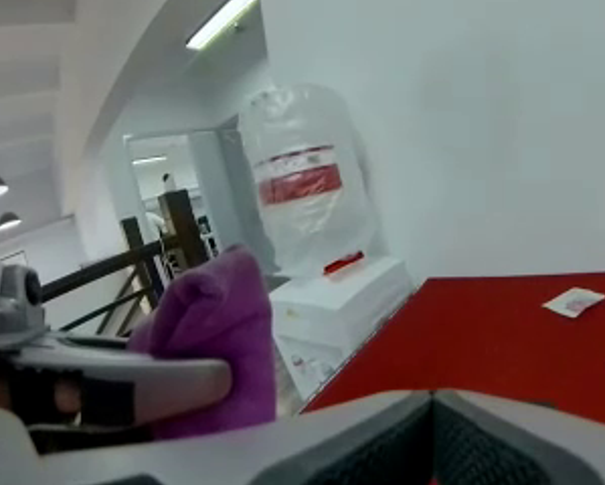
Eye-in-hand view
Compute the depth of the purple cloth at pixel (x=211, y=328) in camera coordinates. Estimated at 0.170 metres.
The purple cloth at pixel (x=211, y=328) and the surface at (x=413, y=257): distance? The distance is about 0.741 metres.
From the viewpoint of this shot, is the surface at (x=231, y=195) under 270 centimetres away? no
